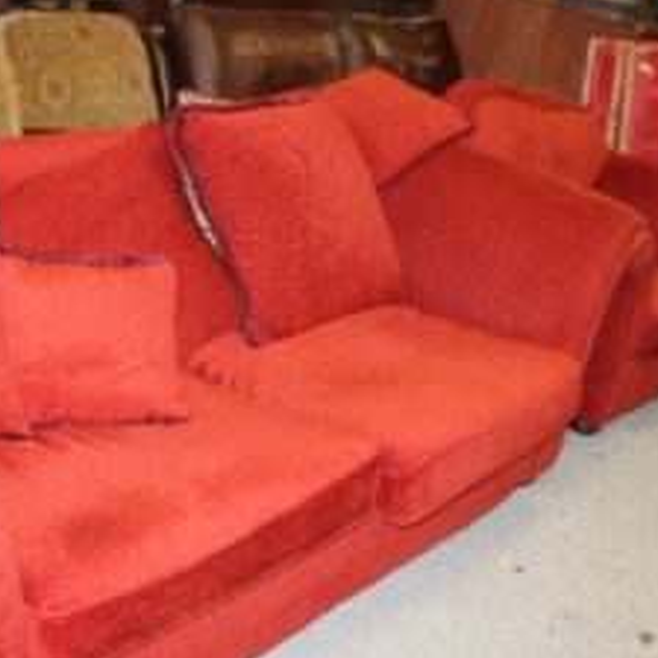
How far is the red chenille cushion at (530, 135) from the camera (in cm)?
317.2
